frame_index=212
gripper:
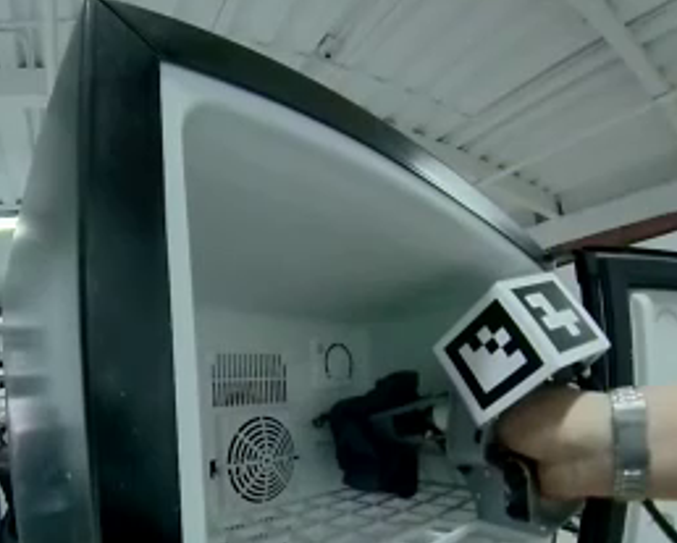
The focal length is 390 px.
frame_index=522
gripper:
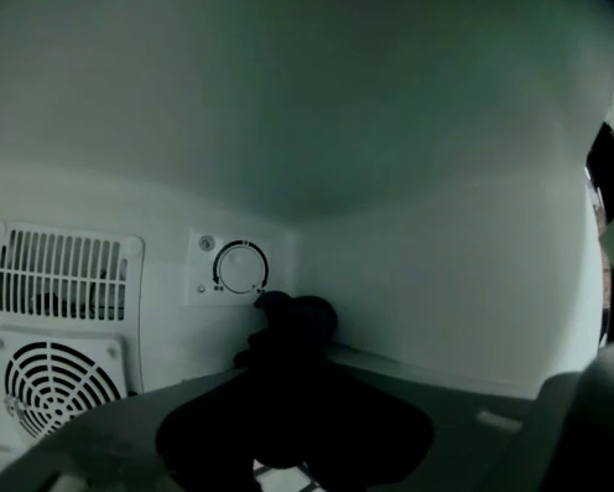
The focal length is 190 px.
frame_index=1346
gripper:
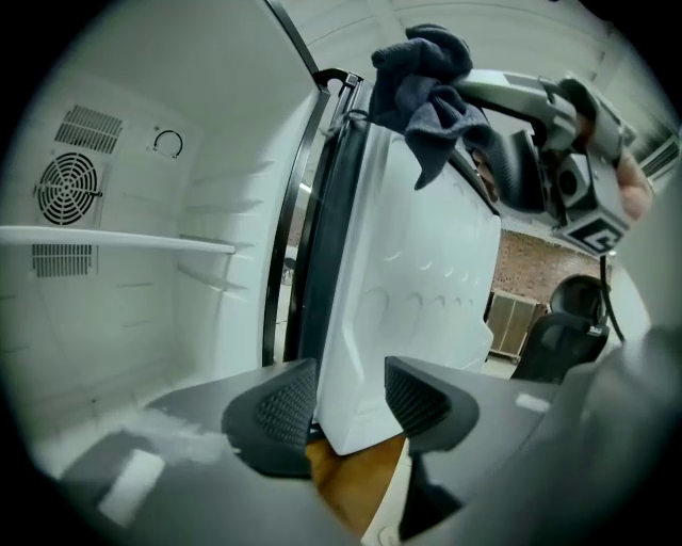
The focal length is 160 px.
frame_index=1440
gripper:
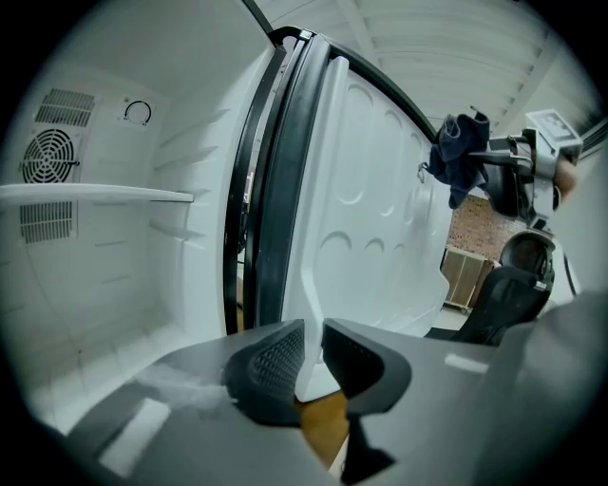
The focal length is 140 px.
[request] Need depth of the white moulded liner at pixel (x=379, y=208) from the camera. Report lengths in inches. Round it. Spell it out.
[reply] six inches
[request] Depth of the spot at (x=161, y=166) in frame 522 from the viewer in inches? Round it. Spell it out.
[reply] three inches
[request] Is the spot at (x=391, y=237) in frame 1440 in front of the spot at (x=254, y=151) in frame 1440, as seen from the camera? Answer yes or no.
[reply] no
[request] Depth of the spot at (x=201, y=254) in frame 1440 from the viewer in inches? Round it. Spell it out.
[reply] five inches
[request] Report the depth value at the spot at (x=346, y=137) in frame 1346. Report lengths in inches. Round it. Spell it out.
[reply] four inches
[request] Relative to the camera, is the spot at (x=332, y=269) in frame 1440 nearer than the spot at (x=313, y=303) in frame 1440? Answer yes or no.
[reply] no
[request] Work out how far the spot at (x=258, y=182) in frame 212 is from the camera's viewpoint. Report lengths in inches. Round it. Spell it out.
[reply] six inches
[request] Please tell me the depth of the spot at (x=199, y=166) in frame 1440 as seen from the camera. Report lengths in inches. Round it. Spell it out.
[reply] four inches
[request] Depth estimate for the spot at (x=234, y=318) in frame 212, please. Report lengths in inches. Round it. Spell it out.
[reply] fourteen inches
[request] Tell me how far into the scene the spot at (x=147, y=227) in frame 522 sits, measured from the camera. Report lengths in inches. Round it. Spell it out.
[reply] four inches
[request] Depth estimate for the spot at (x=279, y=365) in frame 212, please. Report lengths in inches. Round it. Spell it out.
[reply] fifteen inches
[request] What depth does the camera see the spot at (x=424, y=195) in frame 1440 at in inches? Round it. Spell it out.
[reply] eight inches
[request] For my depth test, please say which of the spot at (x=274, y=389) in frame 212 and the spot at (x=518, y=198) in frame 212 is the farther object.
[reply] the spot at (x=518, y=198) in frame 212
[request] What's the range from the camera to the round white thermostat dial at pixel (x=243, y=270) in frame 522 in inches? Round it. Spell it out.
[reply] five inches
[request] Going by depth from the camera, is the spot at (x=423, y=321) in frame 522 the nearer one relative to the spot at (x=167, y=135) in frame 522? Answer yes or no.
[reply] no
